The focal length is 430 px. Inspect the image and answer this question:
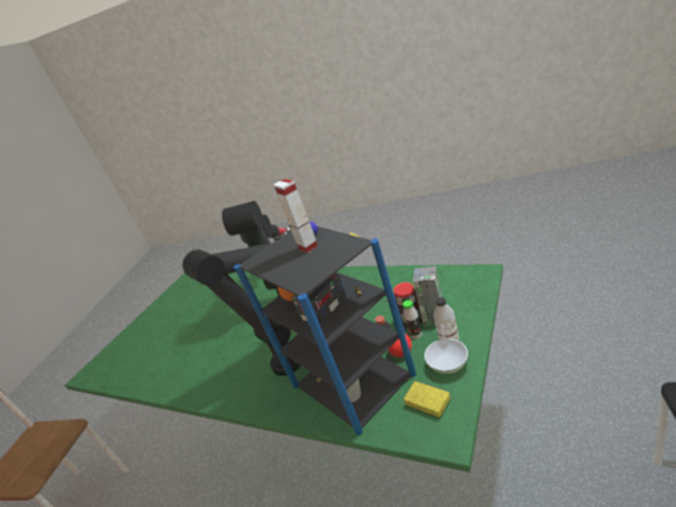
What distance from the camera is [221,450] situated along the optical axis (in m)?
2.525

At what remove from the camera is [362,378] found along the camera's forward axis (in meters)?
1.375

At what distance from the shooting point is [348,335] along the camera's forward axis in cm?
133.3

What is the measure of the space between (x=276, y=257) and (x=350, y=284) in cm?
23.3

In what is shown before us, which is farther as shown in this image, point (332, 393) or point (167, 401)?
point (167, 401)

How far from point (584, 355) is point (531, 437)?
1.983ft

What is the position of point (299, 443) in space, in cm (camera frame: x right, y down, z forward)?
(-21.4, 105.1, 241.0)

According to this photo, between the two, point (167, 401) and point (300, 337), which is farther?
point (167, 401)

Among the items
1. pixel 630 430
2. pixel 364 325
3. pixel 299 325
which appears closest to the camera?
pixel 299 325

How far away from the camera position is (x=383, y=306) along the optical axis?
1673 mm

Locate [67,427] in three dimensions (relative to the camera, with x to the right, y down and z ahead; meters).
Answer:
(-1.483, 0.951, 2.379)

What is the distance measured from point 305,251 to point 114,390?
1121 mm

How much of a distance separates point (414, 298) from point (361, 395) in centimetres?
36.6

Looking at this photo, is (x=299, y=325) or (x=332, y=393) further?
(x=332, y=393)

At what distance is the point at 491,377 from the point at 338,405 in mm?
1391

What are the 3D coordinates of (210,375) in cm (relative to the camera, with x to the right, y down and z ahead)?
(-47.7, 45.7, 162.9)

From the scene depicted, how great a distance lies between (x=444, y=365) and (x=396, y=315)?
0.872 ft

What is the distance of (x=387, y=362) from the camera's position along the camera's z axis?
1.415 meters

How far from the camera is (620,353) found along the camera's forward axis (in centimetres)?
229.8

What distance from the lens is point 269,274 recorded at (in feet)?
3.676

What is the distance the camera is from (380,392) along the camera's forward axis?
1320 millimetres

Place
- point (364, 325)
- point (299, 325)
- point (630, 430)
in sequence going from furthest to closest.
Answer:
point (630, 430)
point (364, 325)
point (299, 325)

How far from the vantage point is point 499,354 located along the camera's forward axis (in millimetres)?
2526
